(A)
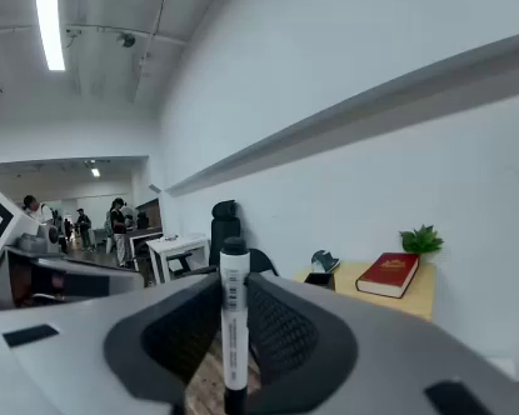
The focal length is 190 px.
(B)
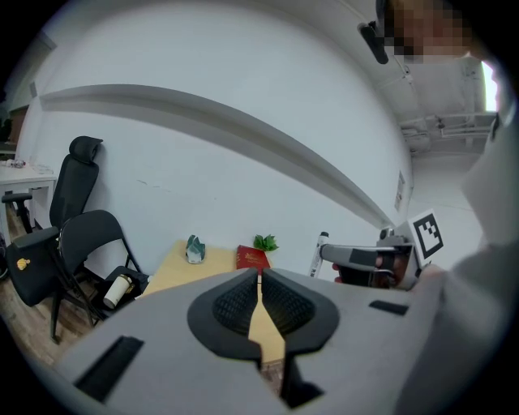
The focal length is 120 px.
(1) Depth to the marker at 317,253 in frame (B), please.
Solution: Approx. 17.6 cm
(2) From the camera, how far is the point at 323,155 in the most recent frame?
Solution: Approx. 67.1 cm
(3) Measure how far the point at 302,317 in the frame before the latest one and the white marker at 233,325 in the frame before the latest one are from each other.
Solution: Approx. 6.1 cm
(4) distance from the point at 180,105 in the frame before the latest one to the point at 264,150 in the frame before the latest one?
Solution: Approx. 147.4 cm
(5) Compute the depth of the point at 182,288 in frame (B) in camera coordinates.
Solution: Approx. 6.3 cm
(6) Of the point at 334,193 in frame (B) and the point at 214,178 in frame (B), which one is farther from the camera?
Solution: The point at 334,193 in frame (B)
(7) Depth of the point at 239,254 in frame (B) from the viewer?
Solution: Approx. 66.9 cm
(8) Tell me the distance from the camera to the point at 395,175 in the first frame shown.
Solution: Approx. 75.1 cm
